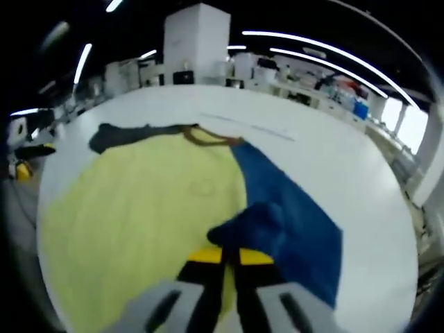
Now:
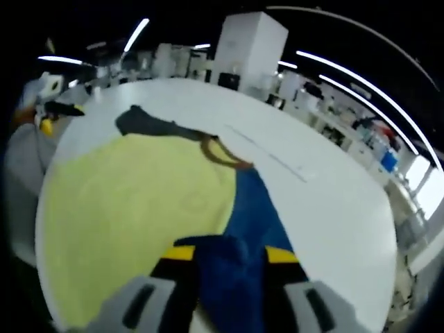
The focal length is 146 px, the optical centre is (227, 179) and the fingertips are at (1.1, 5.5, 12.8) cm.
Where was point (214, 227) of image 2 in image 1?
[234, 205]
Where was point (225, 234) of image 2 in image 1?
[250, 204]
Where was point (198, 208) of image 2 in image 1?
[208, 194]
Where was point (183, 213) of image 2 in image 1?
[195, 203]
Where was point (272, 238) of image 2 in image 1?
[291, 195]
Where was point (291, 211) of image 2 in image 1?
[295, 167]
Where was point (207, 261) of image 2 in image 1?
[246, 236]
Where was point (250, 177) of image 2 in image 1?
[245, 149]
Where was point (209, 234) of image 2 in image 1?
[234, 213]
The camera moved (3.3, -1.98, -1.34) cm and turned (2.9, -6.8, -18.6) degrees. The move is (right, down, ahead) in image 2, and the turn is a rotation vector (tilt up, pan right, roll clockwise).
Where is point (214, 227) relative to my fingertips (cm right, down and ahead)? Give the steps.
In image 1: (234, 205)
Lens distortion: small
With the camera's turn undone = (234, 205) rotated by (-2.9, 6.8, 18.6) degrees = (241, 217)
Disparity in x = 241 − 214 = 27 px
Pixels from centre = 241 − 227 = 14 px
Depth = (focal length × move right − pixels from centre × move ahead) ÷ disparity = (146 × 3.3 − 14 × (-1.34)) ÷ 27 = (481.8 − (-18.76)) ÷ 27 = 500.56 ÷ 27 = 18.5 cm
Right of the camera ≈ -1.8 cm
Down from the camera ≈ 6.4 cm
Offset = (right, down, depth) − fingertips = (-1.8, 6.4, 18.5) − (1.1, 5.5, 12.8) = (-2.9, 0.9, 5.7) cm
Between the fingers? no
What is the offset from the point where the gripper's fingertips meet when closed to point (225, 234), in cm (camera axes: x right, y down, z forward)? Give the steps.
In image 1: (250, 204)
Lens distortion: small
With the camera's turn undone = (250, 204) rotated by (-2.9, 6.8, 18.6) degrees = (257, 221)
Disparity in x = 257 − 225 = 32 px
Pixels from centre = 257 − 227 = 30 px
Depth = (focal length × move right − pixels from centre × move ahead) ÷ disparity = (146 × 3.3 − 30 × (-1.34)) ÷ 32 = (481.8 − (-40.2)) ÷ 32 = 522 ÷ 32 = 16.3 cm
Right of the camera ≈ -0.3 cm
Down from the camera ≈ 6.4 cm
Offset = (right, down, depth) − fingertips = (-0.3, 6.4, 16.3) − (1.1, 5.5, 12.8) = (-1.4, 0.9, 3.5) cm
Between the fingers? no
